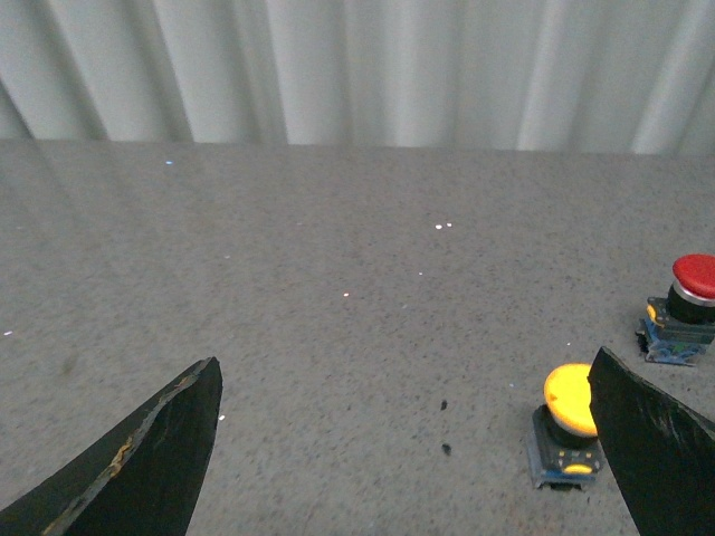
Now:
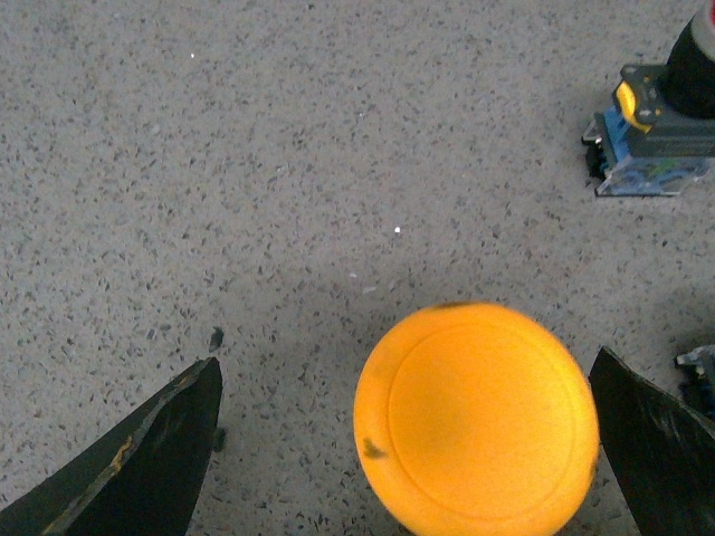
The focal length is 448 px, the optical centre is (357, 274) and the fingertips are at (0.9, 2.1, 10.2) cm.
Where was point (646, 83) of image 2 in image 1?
[660, 305]
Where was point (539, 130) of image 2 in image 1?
[610, 325]
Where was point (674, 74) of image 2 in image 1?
[670, 303]
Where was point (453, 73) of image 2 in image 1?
[559, 293]
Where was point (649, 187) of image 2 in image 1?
[676, 359]
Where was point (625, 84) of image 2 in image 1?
[650, 305]
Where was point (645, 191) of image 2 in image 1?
[674, 361]
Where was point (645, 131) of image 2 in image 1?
[662, 326]
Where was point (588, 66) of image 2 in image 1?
[637, 296]
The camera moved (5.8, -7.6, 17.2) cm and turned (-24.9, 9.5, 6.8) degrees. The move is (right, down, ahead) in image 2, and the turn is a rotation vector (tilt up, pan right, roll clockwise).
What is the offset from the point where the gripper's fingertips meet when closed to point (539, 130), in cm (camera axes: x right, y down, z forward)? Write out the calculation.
Same point in image 1: (610, 325)
Lens distortion: small, but there's too little parallax to triangulate reliably
Depth ≈ 19.3 cm
Right of the camera = (x - centre x) * depth / focal length = (539 - 357) * 19.3 / 448 = 7.8 cm
Down from the camera = (y - centre y) * depth / focal length = (130 - 274) * 19.3 / 448 = -6.2 cm
From the fingertips = (right, down, depth) - fingertips = (7.8, -6.2, 19.3) - (0.9, 2.1, 10.2) = (6.9, -8.3, 9.1) cm
Between the fingers? no
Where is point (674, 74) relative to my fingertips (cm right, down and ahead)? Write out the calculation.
Same point in image 1: (670, 303)
Lens distortion: small
Without the rotation = (670, 303) rotated by (24.9, -9.5, -6.8) degrees = (580, 73)
Disparity in x = 580 - 674 = -94 px
Pixels from centre = 580 - 357 = 223 px
Depth = (focal length * move right - pixels from centre * move ahead) / disparity = (448 * 5.8 - 223 * 17.2) / (-94) = (2598.4 - 3835.6) / (-94) = -1237.2 / (-94) = 13.2 cm
Right of the camera ≈ 9.5 cm
Down from the camera ≈ -6.0 cm
From the fingertips = (right, down, depth) - fingertips = (9.5, -6.0, 13.2) - (0.9, 2.1, 10.2) = (8.6, -8.1, 3.0) cm
Between the fingers? no
